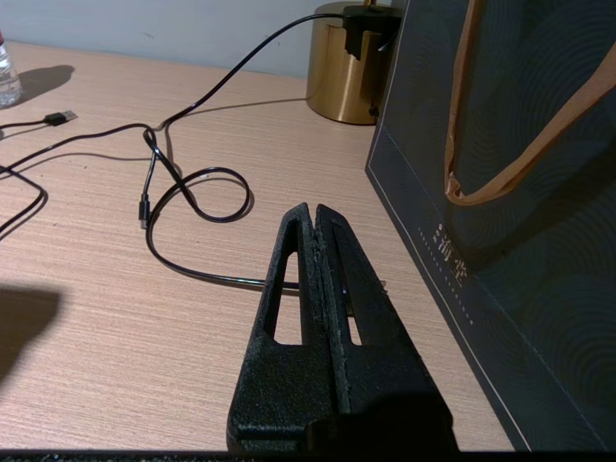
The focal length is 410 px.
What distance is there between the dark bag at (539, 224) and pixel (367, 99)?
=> 0.293 m
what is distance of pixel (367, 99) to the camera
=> 0.459 m, roughly.
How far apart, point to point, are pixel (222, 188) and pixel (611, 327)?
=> They're about 0.290 m apart.
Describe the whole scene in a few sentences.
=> A black two-fingered gripper reaches in from the bottom over a light wood-grain table where black cables are looped and tangled. A dark patterned bag with brown ribbon handles stands on the right, next to a shiny gold-colored cylinder. Part of a clear bottle shows at the left edge, and a pale wall is in the background.
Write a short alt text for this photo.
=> A black gripper points across a wooden table toward tangled black cables, with a dark bag on the right and a gold-colored cylinder behind.
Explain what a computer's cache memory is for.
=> Cache memory keeps frequently used data close to the processor so it can be reached faster than from main memory.
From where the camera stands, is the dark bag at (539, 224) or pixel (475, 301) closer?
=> The dark bag at (539, 224), by the look of it.
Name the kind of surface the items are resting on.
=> They are resting on a light wood-grain tabletop.
